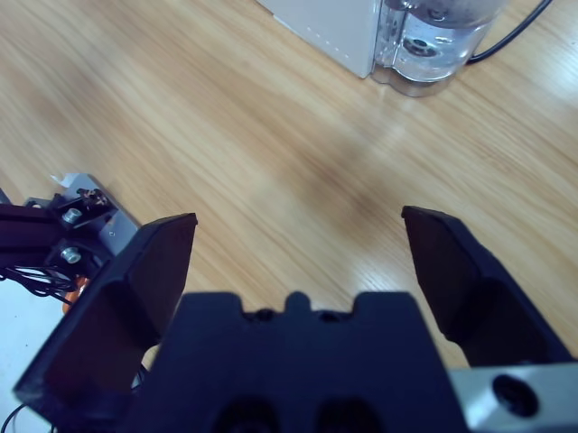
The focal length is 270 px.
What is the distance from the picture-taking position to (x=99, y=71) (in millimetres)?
324

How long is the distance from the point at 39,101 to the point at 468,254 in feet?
1.64

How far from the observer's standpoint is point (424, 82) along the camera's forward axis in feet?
0.77

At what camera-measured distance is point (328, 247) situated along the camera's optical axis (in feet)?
0.87

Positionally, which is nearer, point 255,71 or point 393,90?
point 393,90

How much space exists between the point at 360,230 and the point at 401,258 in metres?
0.04

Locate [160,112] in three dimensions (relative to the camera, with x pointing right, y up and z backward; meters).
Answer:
(-0.156, 0.134, -0.306)

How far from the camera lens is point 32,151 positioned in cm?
33.7

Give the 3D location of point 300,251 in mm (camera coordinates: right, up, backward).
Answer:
(4, -22, -269)

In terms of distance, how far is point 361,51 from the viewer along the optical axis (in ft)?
0.75

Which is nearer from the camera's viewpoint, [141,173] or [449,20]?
[449,20]

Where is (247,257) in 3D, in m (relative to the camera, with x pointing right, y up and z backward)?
(-0.051, -0.030, -0.278)

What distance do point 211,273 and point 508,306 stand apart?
26.2cm

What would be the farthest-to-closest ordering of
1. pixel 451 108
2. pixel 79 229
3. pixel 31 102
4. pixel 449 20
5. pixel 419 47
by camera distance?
1. pixel 31 102
2. pixel 79 229
3. pixel 451 108
4. pixel 419 47
5. pixel 449 20

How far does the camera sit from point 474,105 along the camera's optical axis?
0.25 m

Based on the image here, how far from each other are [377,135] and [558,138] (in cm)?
15.9

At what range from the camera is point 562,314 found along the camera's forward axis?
226 mm

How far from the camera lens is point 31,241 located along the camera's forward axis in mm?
241

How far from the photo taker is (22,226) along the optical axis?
23.3 centimetres

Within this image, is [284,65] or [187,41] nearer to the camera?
[284,65]

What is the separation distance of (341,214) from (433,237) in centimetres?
16.8

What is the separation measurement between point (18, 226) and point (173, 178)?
0.459 feet

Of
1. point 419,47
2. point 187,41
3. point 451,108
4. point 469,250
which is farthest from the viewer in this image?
point 187,41
